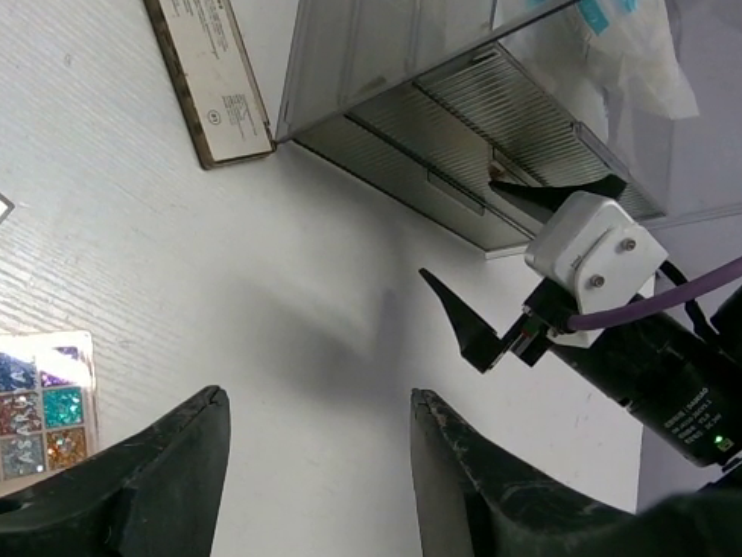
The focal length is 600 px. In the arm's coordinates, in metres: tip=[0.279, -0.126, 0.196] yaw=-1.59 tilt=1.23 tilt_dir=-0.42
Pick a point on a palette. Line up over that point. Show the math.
Palette: at (8, 419)
Going straight down, the gripper lands at: (43, 415)
Offset right in the picture ≈ -0.014 m
Offset up in the picture ≈ -0.002 m
Picture right, in the arm's axes = (cos(yaw), sin(yaw)) = (cos(-1.59), sin(-1.59)) = (-0.019, -1.000)
Picture up, in the arm's axes = (-sin(yaw), cos(yaw)) = (1.000, -0.019)
Move = offset right * picture right + offset up * picture up = -0.014 * (-0.019, -1.000) + (-0.002) * (1.000, -0.019) = (-0.002, 0.014) m
New position = tip + move = (0.279, -0.126) + (-0.002, 0.014) = (0.277, -0.112) m
Length of the move = sqrt((-0.002)^2 + 0.014^2) = 0.014 m
Lined up before the move (within 0.02 m)? 0.014 < 0.02, so yes
